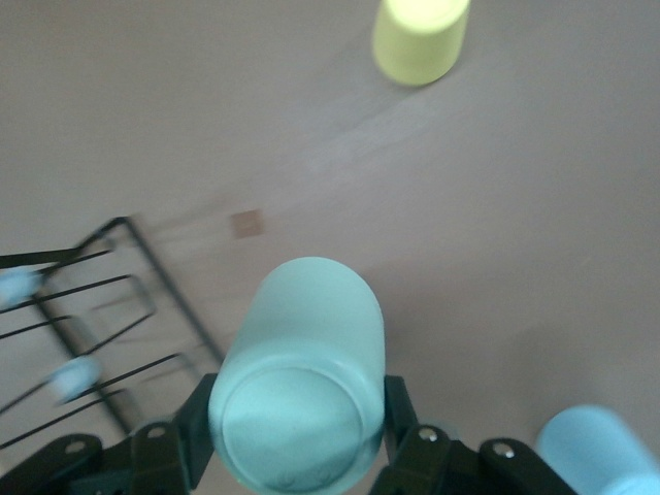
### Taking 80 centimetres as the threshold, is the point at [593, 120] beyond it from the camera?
No

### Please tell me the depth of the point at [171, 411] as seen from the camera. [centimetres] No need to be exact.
Roughly 40 centimetres

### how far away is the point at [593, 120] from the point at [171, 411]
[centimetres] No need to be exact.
Roughly 47 centimetres

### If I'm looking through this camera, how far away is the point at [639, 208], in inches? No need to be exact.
Roughly 13 inches

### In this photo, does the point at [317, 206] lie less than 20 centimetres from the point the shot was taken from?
No

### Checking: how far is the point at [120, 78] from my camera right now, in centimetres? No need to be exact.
Roughly 38 centimetres

